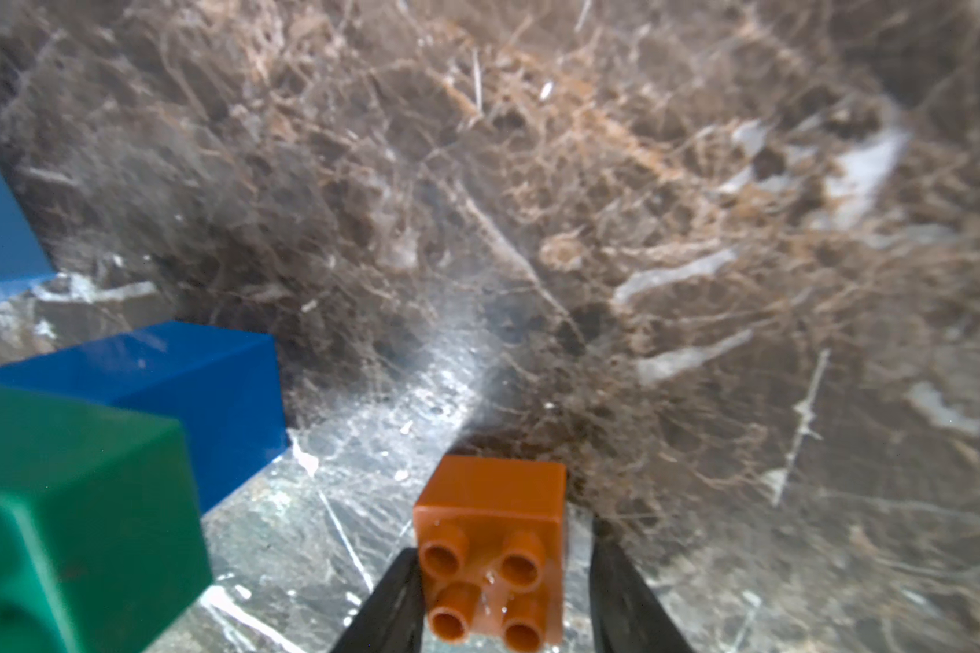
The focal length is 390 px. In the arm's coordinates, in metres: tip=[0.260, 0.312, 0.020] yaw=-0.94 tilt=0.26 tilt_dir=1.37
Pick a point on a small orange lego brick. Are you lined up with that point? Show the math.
Small orange lego brick: at (492, 542)
Going straight down, the gripper lands at: (513, 566)
Gap right in the image ≈ -0.002 m
Gap up in the image ≈ 0.015 m
Image right, in the arm's axes = (cos(yaw), sin(yaw)) = (cos(-0.94), sin(-0.94)) = (0.590, -0.808)
Image up, in the arm's axes = (-sin(yaw), cos(yaw)) = (0.808, 0.590)
Move = gap right × image right + gap up × image up = -0.002 × (0.590, -0.808) + 0.015 × (0.808, 0.590) = (0.011, 0.010) m
Target = tip + move = (0.260, 0.312) + (0.011, 0.010) = (0.271, 0.322) m
Distance to move = √(0.011² + 0.010²) = 0.015 m
Lined up (within 0.02 m)? 0.015 < 0.02, so yes
